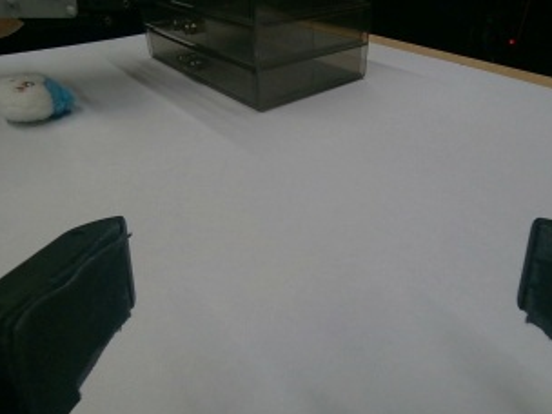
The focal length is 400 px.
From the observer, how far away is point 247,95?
0.344 meters

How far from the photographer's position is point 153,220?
22.5cm

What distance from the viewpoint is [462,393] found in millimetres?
135

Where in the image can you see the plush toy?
(28, 97)

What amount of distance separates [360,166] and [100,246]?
21.0 cm

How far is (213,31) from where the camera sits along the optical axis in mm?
350

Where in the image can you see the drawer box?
(269,40)

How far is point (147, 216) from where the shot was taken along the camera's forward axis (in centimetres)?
22.8

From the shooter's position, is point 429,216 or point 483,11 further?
point 483,11

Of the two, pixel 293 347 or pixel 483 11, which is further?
pixel 483 11

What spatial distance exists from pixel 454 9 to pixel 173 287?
1853 millimetres

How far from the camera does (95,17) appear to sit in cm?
36.7

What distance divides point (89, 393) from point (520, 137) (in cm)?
31.2

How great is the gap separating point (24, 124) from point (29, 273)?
0.336 metres

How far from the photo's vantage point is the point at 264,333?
0.160 meters

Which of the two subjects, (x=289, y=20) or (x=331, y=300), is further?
(x=289, y=20)

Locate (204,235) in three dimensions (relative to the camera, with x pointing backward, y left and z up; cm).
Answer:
(-21.2, 3.8, -1.5)

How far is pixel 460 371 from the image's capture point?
14.2cm

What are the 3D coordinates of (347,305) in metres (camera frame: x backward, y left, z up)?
(-0.169, -0.031, -0.043)
